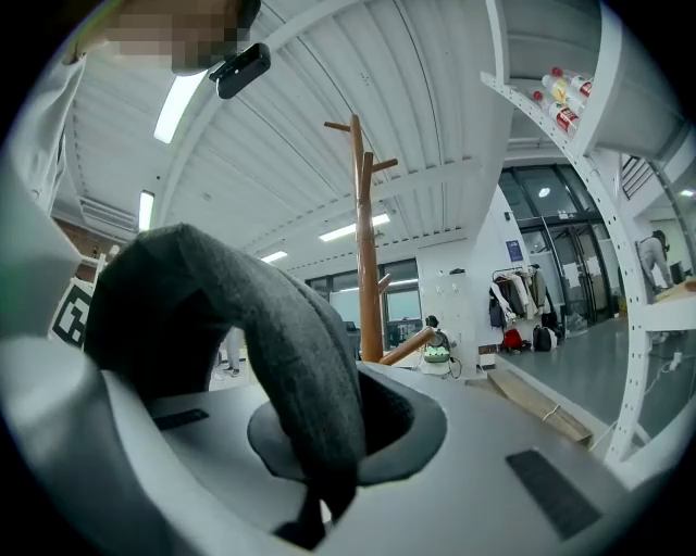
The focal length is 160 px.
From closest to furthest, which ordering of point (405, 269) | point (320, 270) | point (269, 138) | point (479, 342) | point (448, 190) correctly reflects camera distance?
point (269, 138)
point (448, 190)
point (479, 342)
point (405, 269)
point (320, 270)

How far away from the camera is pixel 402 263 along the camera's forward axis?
3991 mm

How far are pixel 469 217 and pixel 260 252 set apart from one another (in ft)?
15.389

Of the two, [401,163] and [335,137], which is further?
[401,163]

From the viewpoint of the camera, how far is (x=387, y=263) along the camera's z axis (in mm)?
4205

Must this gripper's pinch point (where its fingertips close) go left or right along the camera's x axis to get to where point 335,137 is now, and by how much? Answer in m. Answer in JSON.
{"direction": "left", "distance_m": 0.145}

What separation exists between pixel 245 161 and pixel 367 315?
2.339 m

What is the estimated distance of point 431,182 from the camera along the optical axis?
5.786ft

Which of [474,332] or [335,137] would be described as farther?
[474,332]

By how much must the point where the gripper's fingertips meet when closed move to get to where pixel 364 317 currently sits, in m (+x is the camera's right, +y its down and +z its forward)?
(0.029, 0.000, 0.129)

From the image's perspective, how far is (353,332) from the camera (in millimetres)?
2669

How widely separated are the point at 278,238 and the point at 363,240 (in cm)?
304.4

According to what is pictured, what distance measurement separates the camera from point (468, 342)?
2.346 metres

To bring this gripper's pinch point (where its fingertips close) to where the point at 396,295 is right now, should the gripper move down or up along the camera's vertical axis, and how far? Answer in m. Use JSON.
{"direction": "down", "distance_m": 0.308}

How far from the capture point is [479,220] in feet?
7.929

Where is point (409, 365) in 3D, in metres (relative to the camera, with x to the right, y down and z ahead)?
(1.293, 1.837, 3.232)

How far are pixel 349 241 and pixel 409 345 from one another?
11.938ft

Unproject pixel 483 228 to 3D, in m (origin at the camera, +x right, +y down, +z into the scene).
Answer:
(2.896, -1.147, 2.898)

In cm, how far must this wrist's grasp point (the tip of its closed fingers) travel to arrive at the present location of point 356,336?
266.8

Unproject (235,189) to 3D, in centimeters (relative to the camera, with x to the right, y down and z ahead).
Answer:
(-164.7, -132.3, 189.6)

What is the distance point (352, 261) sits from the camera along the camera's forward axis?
4345mm

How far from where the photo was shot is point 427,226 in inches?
121.01

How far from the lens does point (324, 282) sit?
16.472 ft

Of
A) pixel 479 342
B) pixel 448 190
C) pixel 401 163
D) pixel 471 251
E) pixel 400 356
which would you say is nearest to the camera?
pixel 400 356

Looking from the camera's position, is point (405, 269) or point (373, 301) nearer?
point (373, 301)

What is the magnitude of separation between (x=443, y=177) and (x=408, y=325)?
3051mm

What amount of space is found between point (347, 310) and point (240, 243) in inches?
126.57
